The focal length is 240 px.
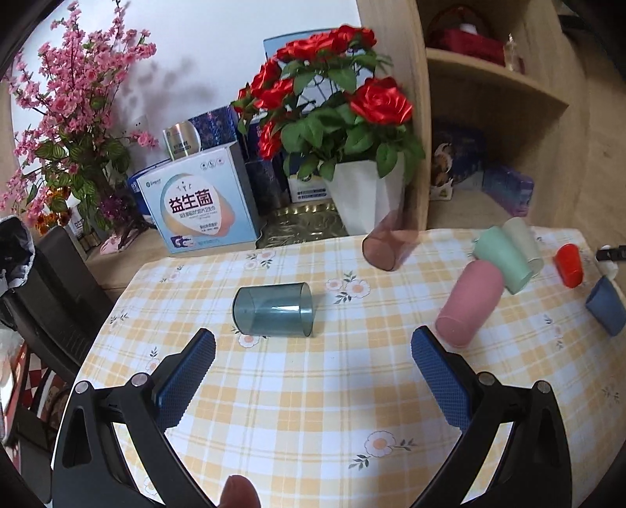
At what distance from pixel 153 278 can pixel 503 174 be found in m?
0.970

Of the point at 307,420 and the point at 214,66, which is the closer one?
the point at 307,420

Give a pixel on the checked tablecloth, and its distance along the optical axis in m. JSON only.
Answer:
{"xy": [313, 390], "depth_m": 0.245}

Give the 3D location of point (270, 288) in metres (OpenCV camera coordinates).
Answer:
(-0.052, 0.036, 0.297)

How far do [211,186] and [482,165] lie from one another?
31.13 inches

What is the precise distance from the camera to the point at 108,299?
57.0 centimetres

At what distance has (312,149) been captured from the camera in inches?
14.24

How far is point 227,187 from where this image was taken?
1.591 ft

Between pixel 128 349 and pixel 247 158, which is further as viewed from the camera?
pixel 247 158

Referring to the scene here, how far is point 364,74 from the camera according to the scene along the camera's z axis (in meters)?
0.473

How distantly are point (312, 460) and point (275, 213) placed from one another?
23.46 inches

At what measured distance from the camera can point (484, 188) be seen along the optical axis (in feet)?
2.042

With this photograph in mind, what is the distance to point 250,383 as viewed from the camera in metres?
0.261

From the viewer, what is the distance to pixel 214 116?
1.579ft

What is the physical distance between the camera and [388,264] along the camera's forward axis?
0.374m

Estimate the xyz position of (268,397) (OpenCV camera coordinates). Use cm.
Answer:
(-5.0, 16.0, 24.4)

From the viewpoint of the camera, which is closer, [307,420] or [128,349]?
[307,420]

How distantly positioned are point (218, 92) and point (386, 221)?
0.651 meters

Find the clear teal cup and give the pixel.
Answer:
[272,309]
